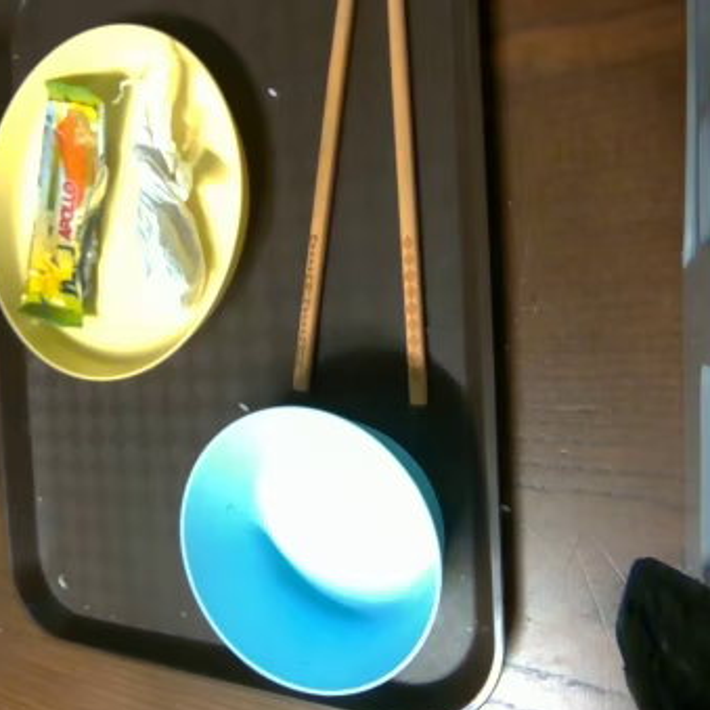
Checking alignment with the round pale-yellow plate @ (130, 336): does the arm go left or right? -> Left.
Along the gripper's pointing direction, how far is the fingertip plane from the round pale-yellow plate? Round it. -> 28 centimetres.
